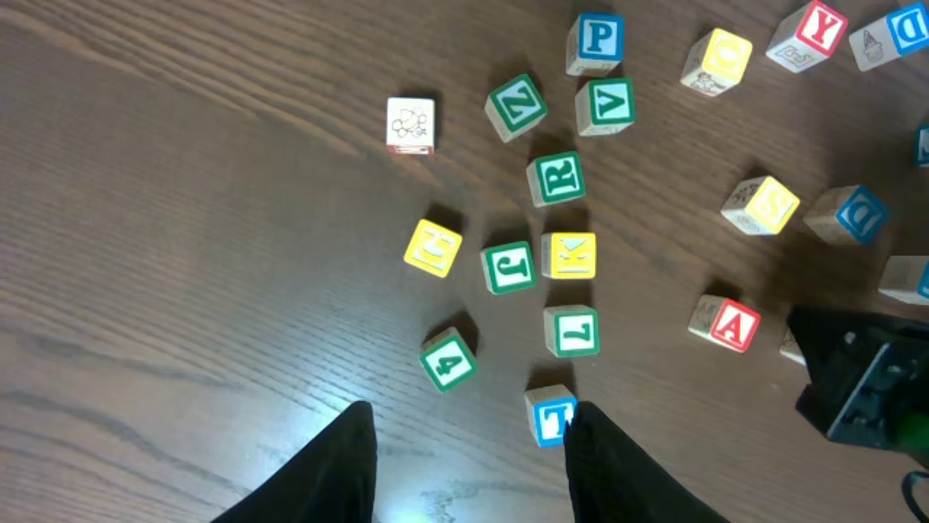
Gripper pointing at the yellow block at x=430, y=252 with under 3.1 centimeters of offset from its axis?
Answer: no
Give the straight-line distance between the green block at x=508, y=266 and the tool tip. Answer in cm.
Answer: about 21.9 centimeters
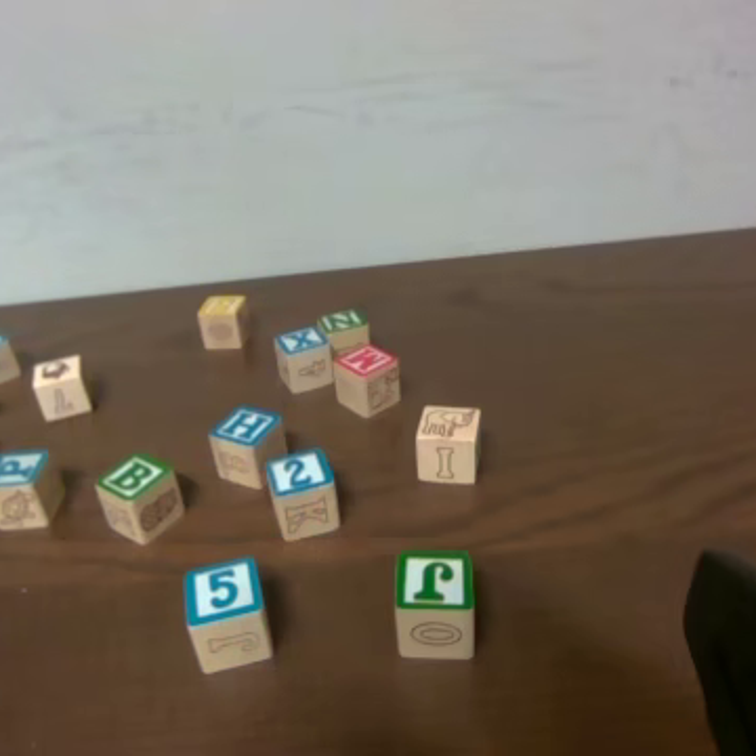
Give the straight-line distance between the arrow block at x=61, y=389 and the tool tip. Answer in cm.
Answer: about 38.9 centimeters
